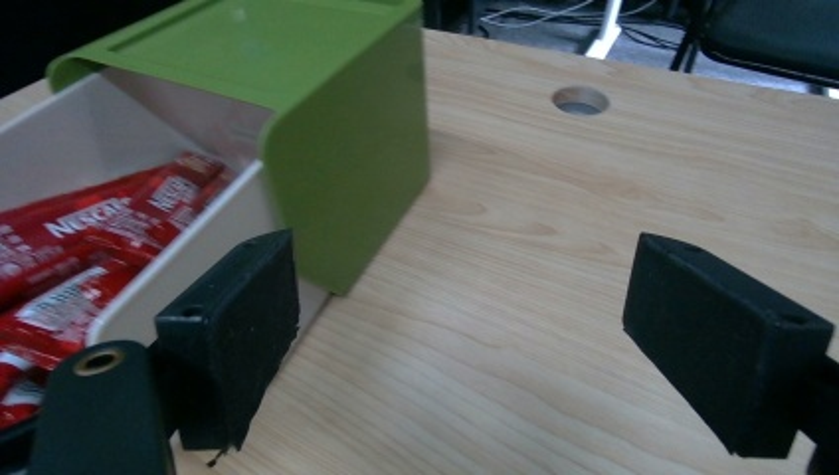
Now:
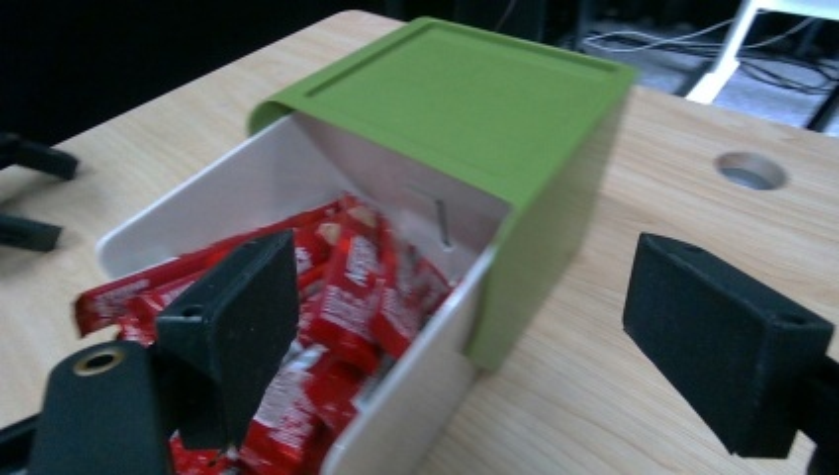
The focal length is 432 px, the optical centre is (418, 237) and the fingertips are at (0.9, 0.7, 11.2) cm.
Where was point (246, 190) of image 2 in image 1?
[64, 150]
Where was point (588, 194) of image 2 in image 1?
[419, 130]
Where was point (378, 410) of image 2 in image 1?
[144, 287]
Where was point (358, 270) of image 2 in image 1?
[166, 200]
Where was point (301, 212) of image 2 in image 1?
[138, 171]
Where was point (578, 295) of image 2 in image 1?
[424, 221]
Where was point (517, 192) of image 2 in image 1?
[281, 101]
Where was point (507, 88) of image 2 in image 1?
[305, 27]
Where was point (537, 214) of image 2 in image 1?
[311, 122]
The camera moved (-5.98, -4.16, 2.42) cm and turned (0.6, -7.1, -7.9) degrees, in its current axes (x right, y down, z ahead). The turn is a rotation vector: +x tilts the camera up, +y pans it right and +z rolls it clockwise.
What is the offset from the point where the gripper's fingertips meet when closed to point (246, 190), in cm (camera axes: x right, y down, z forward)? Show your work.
Same point in image 1: (64, 150)
Lens distortion: small
Without the rotation = (64, 150) rotated by (-0.6, 7.1, 7.9) degrees = (159, 122)
Shift in x = 159 - 246 = -87 px
Pixels from centre = 159 - 418 = -259 px
Depth = (focal length · move right - pixels from centre · move ahead) / shift = (432 · (-5.98) - (-259) · 2.42) / (-87) = (-2583.36 - (-626.78)) / (-87) = -1956.58 / (-87) = 22.5 cm
Right of the camera = (x - centre x) · depth / focal length = (246 - 418) · 22.5 / 432 = -9.0 cm
Down from the camera = (y - centre y) · depth / focal length = (190 - 237) · 22.5 / 432 = -2.4 cm
From the fingertips = (right, down, depth) - fingertips = (-9.0, -2.4, 22.5) - (0.9, 0.7, 11.2) = (-9.9, -3.1, 11.3) cm
If I closed now, would that point be between the fingertips? no
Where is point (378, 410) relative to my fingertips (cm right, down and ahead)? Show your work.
Same point in image 1: (144, 287)
Lens distortion: small
Without the rotation = (144, 287) rotated by (-0.6, 7.1, 7.9) degrees = (209, 256)
Shift in x = 209 - 378 = -169 px
Pixels from centre = 209 - 418 = -209 px
Depth = (focal length · move right - pixels from centre · move ahead) / shift = (432 · (-5.98) - (-209) · 2.42) / (-169) = (-2583.36 - (-505.78)) / (-169) = -2077.58 / (-169) = 12.3 cm
Right of the camera = (x - centre x) · depth / focal length = (378 - 418) · 12.3 / 432 = -1.1 cm
Down from the camera = (y - centre y) · depth / focal length = (410 - 237) · 12.3 / 432 = 4.9 cm
From the fingertips = (right, down, depth) - fingertips = (-1.1, 4.9, 12.3) - (0.9, 0.7, 11.2) = (-2.0, 4.2, 1.1) cm
If I closed now, would that point be between the fingertips? no
